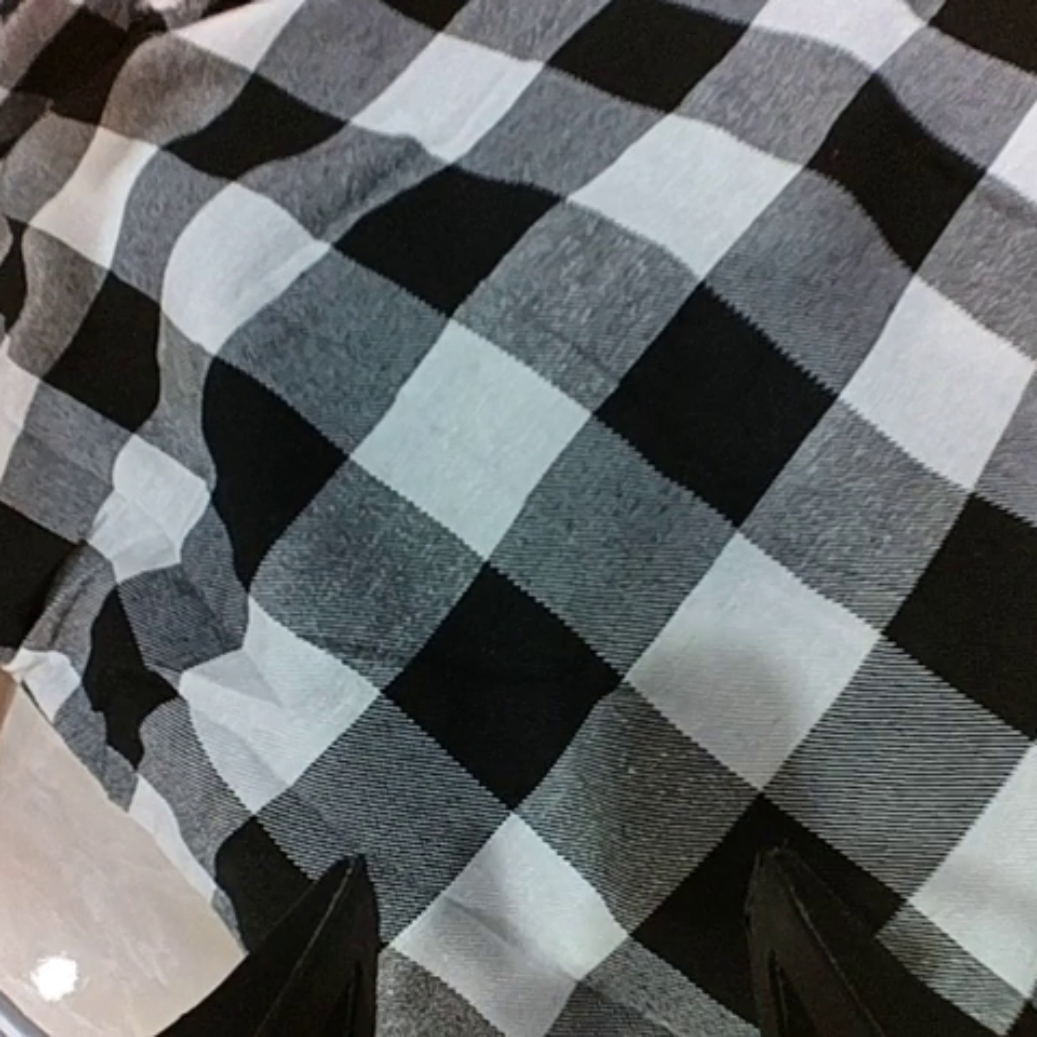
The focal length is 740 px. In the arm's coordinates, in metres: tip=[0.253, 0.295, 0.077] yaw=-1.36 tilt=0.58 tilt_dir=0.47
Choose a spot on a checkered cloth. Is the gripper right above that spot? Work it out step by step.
Checkered cloth: at (558, 459)
Spot straight below the gripper: (601, 808)
Offset right in the picture ~ -0.009 m
Offset up in the picture ~ 0.072 m
Picture right, in the arm's axes = (cos(yaw), sin(yaw)) = (cos(-1.36), sin(-1.36)) = (0.209, -0.978)
Picture up, in the arm's axes = (-sin(yaw), cos(yaw)) = (0.978, 0.209)
Move = offset right * picture right + offset up * picture up = -0.009 * (0.209, -0.978) + 0.072 * (0.978, 0.209) = (0.069, 0.024) m
New position = tip + move = (0.253, 0.295) + (0.069, 0.024) = (0.322, 0.319) m
Length of the move = sqrt(0.069**2 + 0.024**2) = 0.073 m
Lined up (within 0.02 m)? 0.073 >= 0.02, so no
